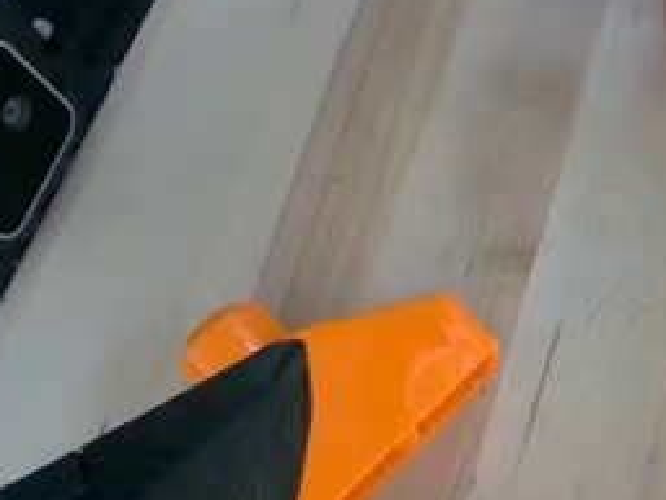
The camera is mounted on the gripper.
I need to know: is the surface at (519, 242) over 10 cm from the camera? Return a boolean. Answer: true
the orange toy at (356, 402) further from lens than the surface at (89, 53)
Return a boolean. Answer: false
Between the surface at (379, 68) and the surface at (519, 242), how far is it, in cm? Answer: They're about 7.3 cm apart.
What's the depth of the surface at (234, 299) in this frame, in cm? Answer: It's about 25.1 cm away.
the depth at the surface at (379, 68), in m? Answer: 0.270 m or so.
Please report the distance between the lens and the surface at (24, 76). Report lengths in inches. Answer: Approximately 9.6 in.
